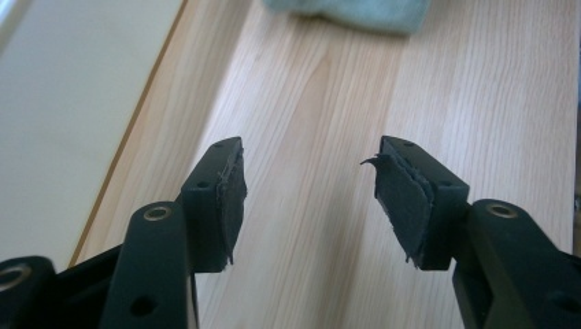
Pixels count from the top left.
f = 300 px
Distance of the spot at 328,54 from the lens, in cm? 16.5 cm
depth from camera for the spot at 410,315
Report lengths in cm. 12.4 cm
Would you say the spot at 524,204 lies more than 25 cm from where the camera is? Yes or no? no
